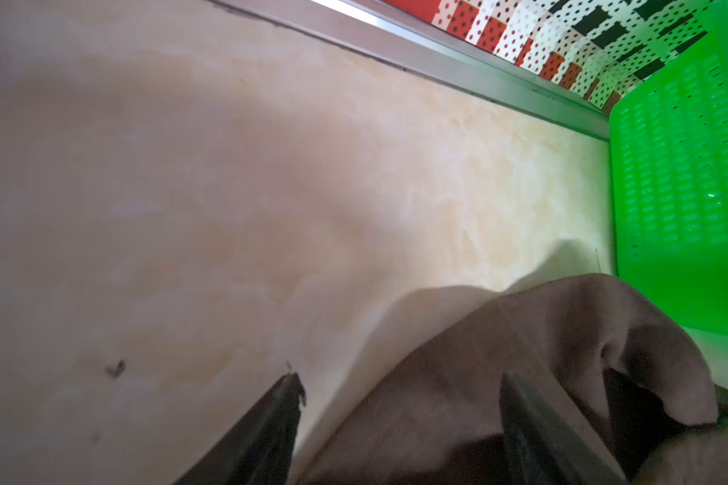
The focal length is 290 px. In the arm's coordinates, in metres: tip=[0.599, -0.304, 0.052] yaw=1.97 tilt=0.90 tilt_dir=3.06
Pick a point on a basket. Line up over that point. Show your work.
Basket: at (694, 174)
Going straight down, the gripper lands at: (361, 375)
Error right in the image: about 0.212 m
Error up in the image: about 0.110 m
Image right, in the arm's axes = (cos(yaw), sin(yaw)) = (cos(1.97), sin(1.97)) = (-0.389, 0.921)
Image up, in the arm's axes = (-sin(yaw), cos(yaw)) = (-0.921, -0.389)
Move = error right * image right + error up * image up = 0.212 * (-0.389, 0.921) + 0.110 * (-0.921, -0.389) = (-0.184, 0.152) m
Target = tip + move = (0.599, -0.304) + (-0.184, 0.152) = (0.415, -0.152) m
Distance to move = sqrt((-0.184)^2 + 0.152^2) = 0.239 m
Lined up before the move (within 0.02 m)? 0.239 >= 0.02, so no
